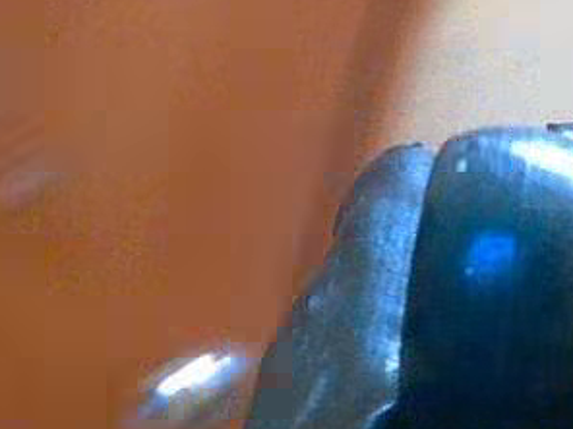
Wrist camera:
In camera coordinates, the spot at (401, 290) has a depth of 2.7 inches.
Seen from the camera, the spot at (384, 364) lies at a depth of 2.5 inches.
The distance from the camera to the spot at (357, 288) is 2.8 inches.
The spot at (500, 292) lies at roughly 2.3 inches from the camera.
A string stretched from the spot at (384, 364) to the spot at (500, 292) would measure 0.5 inches.
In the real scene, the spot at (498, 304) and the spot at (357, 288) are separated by 0.6 inches, point to point.
